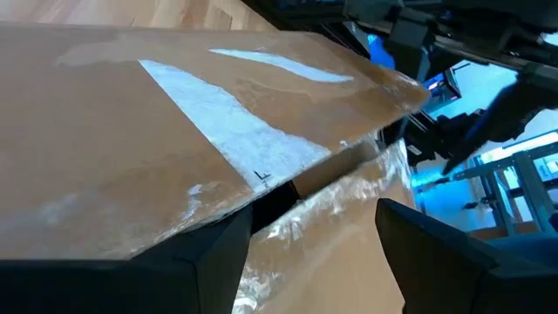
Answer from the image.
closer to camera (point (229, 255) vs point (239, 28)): point (229, 255)
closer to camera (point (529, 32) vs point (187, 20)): point (529, 32)
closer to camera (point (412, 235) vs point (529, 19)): point (412, 235)
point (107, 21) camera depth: 22.5cm
